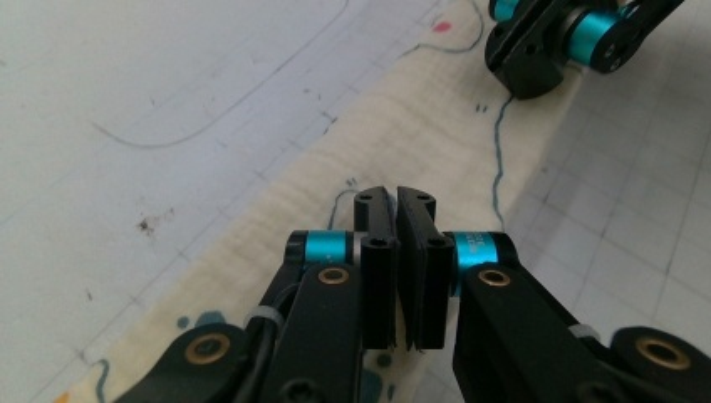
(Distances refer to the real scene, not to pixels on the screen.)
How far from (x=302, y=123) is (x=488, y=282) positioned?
11.0cm

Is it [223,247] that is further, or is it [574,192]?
[574,192]

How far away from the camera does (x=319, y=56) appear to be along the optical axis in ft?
0.567

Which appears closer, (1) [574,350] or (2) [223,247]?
(1) [574,350]

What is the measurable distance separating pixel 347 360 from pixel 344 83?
0.454ft

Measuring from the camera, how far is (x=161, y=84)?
0.160 meters

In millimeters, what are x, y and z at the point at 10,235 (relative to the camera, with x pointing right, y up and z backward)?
(-119, -12, -125)

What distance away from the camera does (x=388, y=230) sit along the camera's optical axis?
3.18 inches

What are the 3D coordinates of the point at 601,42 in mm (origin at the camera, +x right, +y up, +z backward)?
(71, 46, -105)

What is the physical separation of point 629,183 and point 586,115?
3.7 cm

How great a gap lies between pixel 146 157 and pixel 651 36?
10.08 inches

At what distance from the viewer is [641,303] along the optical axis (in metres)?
0.126

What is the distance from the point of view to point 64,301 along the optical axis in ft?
0.380

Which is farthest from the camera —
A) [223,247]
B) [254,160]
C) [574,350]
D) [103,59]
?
[103,59]

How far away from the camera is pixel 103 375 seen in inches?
3.21

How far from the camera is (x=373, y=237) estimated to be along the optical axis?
3.02 inches

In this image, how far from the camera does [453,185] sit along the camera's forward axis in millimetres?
112
